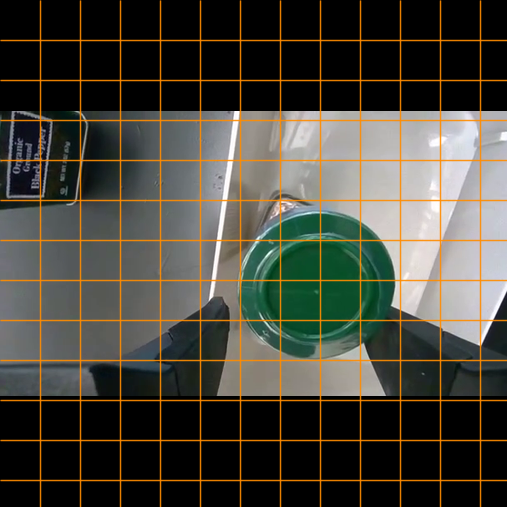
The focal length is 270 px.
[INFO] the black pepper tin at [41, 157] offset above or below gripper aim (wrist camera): up: 6.0 cm
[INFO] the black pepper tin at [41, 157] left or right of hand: left
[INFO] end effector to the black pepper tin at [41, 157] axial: 5.7 cm
